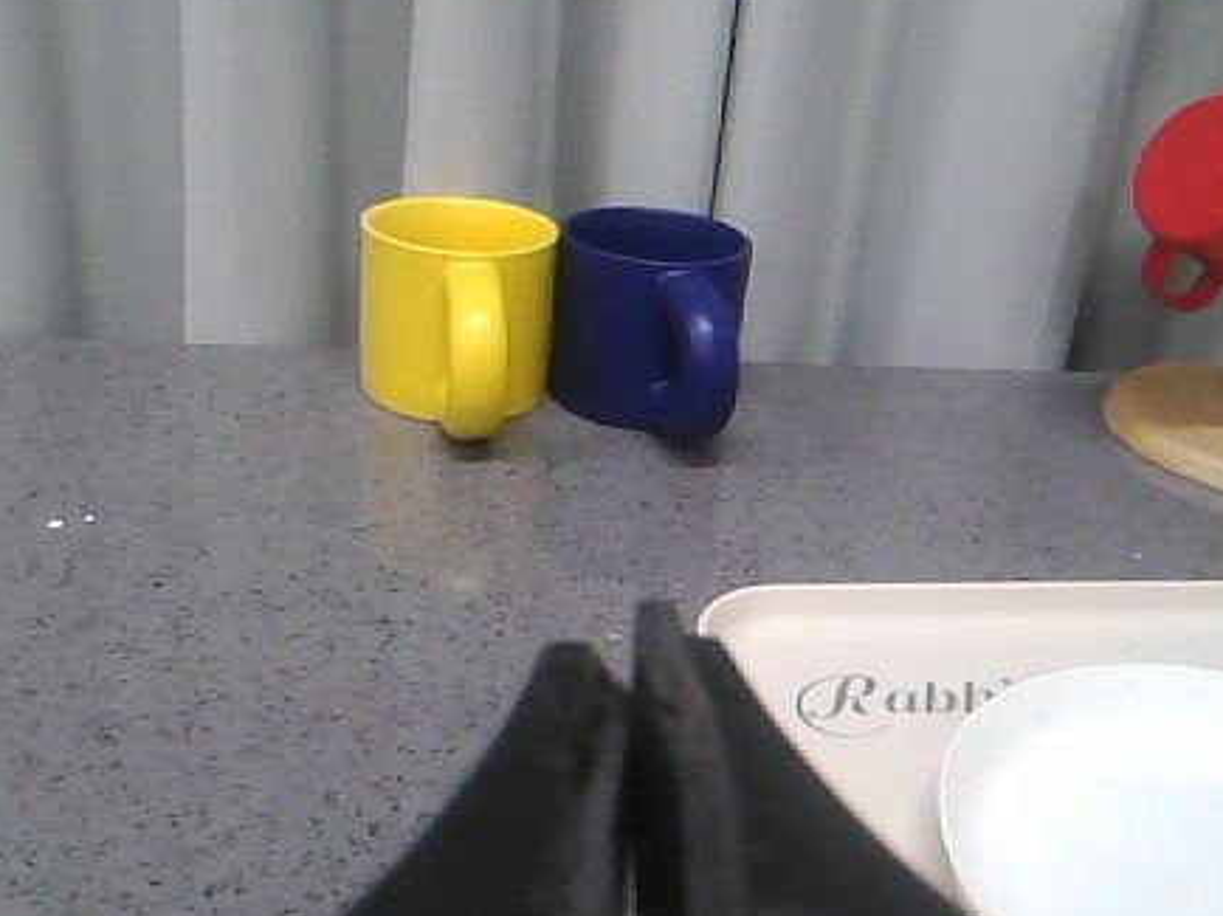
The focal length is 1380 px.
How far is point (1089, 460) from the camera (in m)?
0.639
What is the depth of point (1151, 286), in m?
0.625
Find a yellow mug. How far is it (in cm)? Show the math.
Position in the image: (457, 269)
Edge pixels: (361, 311), (550, 323)
Span in pixels = sqrt((550 - 361)^2 + (323 - 311)^2) = 189 px
Actual span ≈ 8.3 cm
Depth = focal length * actual span / span in pixels = 1380 * 8.3 / 189 = 60.6 cm
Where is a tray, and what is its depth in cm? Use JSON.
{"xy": [869, 675], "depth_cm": 45.7}
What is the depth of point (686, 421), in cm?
59.0
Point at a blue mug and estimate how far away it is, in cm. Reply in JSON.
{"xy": [652, 283], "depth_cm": 59.0}
